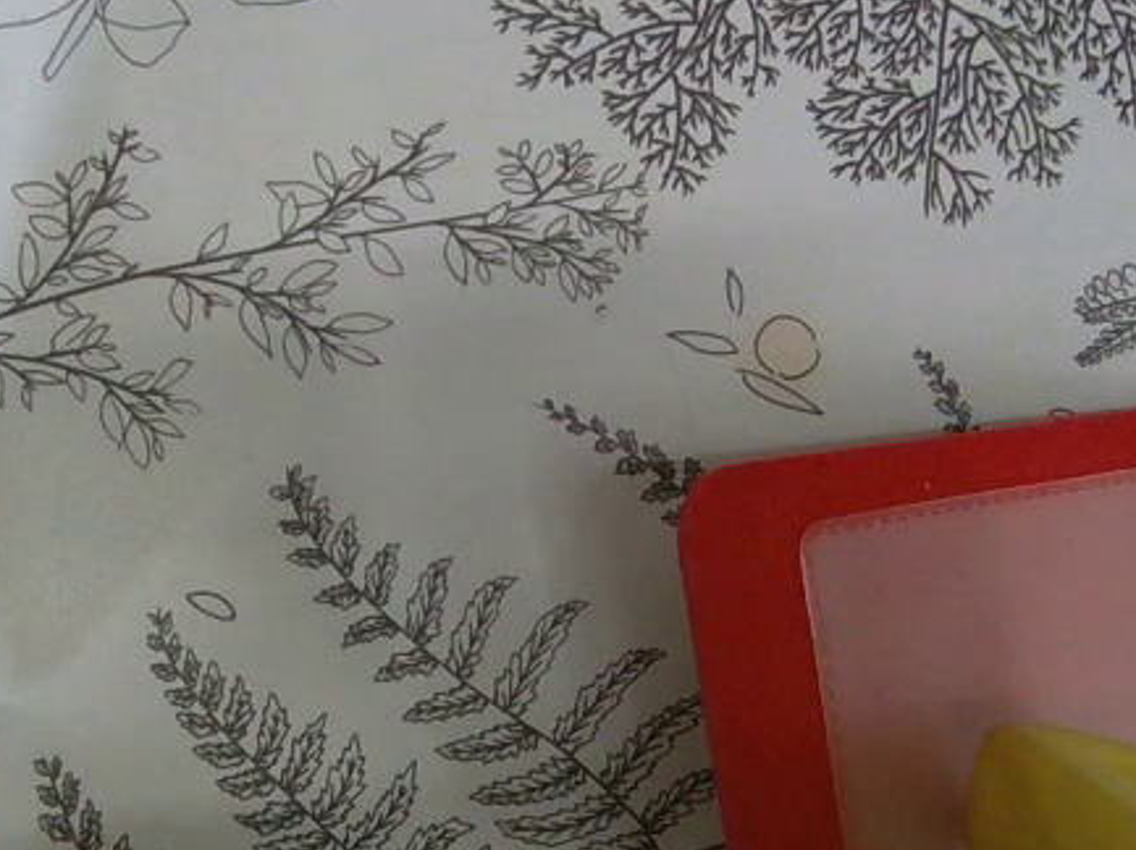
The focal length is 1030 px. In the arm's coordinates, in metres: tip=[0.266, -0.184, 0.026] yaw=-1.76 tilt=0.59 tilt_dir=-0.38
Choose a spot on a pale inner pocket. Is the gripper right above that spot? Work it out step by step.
Pale inner pocket: at (1058, 625)
Spot straight below the gripper: (440, 759)
Gap right in the picture ≈ 0.067 m
Gap up in the picture ≈ 0.013 m
Picture right, in the arm's axes = (cos(yaw), sin(yaw)) = (cos(-1.76), sin(-1.76)) = (-0.188, -0.982)
Picture up, in the arm's axes = (-sin(yaw), cos(yaw)) = (0.982, -0.188)
Move = gap right × picture right + gap up × picture up = 0.067 × (-0.188, -0.982) + 0.013 × (0.982, -0.188) = (0.000, -0.068) m
Target = tip + move = (0.266, -0.184) + (0.000, -0.068) = (0.266, -0.252) m
Distance to move = √(0.000² + (-0.068)²) = 0.068 m
Lined up (within 0.02 m)? 0.068 ≥ 0.02, so no
